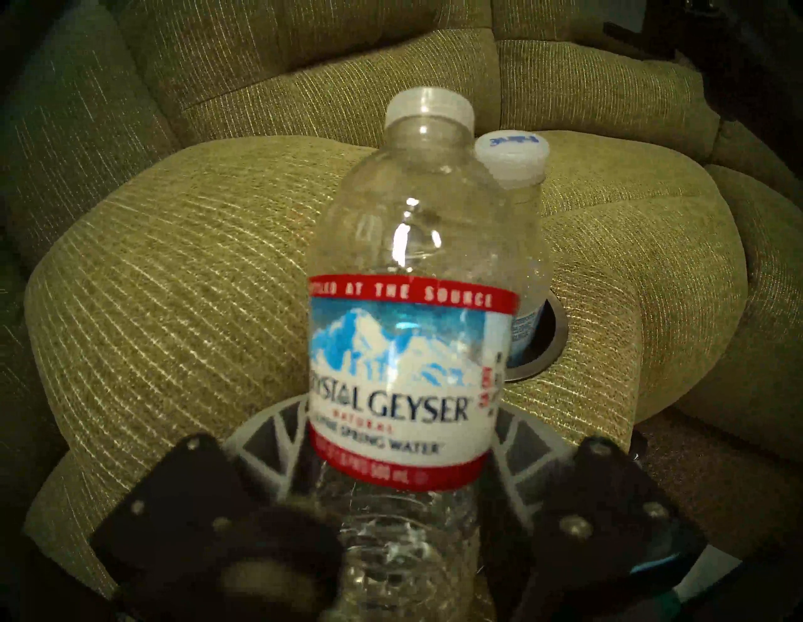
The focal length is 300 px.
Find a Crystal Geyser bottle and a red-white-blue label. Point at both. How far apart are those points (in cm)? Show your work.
Crystal Geyser bottle: pixel (416, 275), depth ≈ 7.7 cm
Red-white-blue label: pixel (408, 353), depth ≈ 7.0 cm
Offset in the image plane ≈ 1.9 cm
Depth offset = 7.7 − 7.0 = 0.7 cm
Straight-line distance = √(offset in the image plane² + depth offset²) = √(1.9² + 0.7²) = 2.0 cm
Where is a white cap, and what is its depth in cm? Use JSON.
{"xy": [514, 156], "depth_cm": 12.6}
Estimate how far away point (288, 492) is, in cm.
6.8
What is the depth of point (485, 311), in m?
0.074
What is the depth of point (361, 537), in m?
0.078
